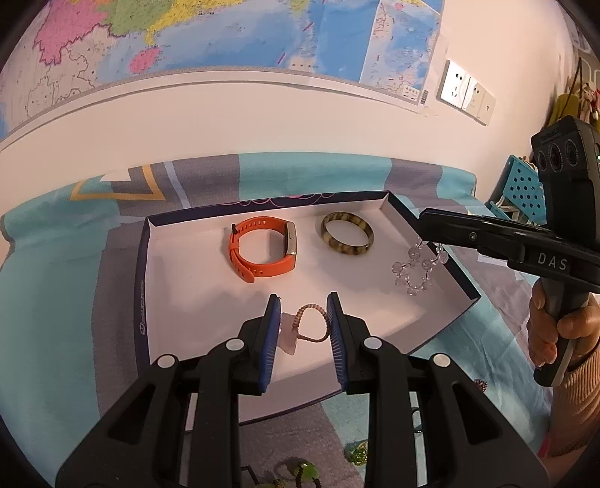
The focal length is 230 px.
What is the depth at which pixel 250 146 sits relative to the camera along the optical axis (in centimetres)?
27.5

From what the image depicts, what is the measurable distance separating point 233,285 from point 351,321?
0.12 m

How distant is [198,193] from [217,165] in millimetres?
42

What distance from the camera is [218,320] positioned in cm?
16.0

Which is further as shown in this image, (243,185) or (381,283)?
(243,185)

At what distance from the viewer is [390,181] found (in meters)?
0.38

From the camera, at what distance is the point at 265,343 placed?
8.1cm

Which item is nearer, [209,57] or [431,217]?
[431,217]

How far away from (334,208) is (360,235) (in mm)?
45

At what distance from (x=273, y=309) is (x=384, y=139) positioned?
13.60 inches

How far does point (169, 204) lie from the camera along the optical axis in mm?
255

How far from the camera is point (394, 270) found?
0.23 metres

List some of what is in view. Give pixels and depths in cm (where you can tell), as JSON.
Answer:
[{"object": "small green-gold ring", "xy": [356, 452]}, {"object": "mottled bangle", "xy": [347, 233]}, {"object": "orange watch band", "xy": [262, 251]}, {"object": "thin beige cord bracelet", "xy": [309, 326]}, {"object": "shallow white-lined box", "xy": [210, 307], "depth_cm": 16.6}, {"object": "clear bead bracelet", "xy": [414, 271]}]

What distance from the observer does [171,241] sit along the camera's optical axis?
7.91 inches

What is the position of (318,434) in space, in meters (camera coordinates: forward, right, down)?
(0.114, 0.011, 0.128)

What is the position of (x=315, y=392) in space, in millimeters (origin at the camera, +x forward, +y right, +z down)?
(135, 9, 104)

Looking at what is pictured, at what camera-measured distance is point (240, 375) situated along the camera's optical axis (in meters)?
0.07

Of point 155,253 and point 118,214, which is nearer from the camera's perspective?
point 155,253
